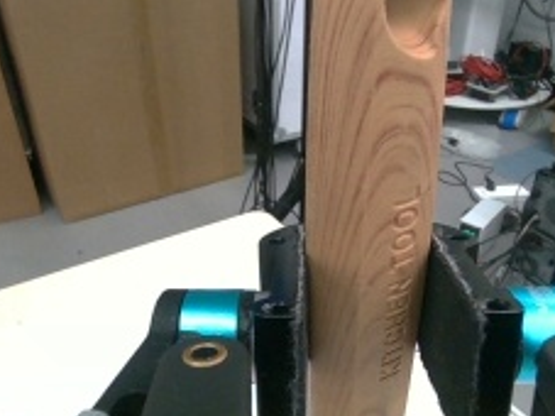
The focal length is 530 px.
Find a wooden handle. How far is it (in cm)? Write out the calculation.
Location: (375, 201)
Edge pixels: (305, 218), (430, 222)
Size in the image = √((430 − 305)² + (222 − 218)²) = 125 px
Actual size ≈ 2.1 cm
Distance = focal length × actual size ÷ size in the image = 530 × 2.1 ÷ 125 = 8.9 cm
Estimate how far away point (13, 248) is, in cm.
178.1
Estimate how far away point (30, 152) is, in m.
1.95
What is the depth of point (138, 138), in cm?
191.5
